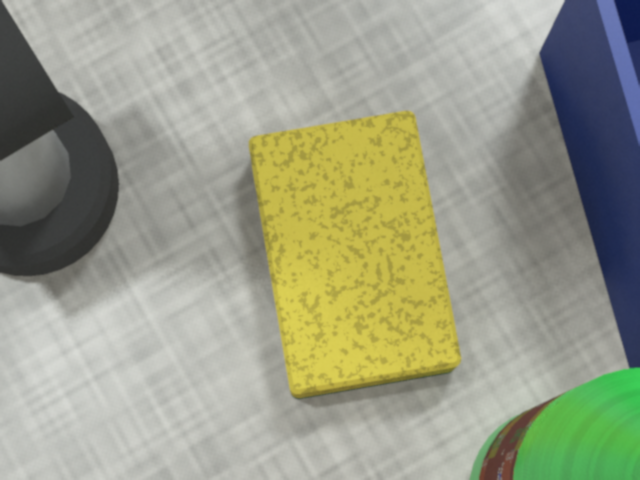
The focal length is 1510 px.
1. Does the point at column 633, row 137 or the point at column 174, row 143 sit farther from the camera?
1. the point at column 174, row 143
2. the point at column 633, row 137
1
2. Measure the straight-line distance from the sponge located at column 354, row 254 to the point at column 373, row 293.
1.9 centimetres.
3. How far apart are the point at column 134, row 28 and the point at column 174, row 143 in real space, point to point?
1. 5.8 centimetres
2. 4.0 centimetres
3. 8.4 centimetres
1
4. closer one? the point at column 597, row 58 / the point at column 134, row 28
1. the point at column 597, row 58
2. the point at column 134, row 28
1
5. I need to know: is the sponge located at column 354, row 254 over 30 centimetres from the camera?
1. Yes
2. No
1
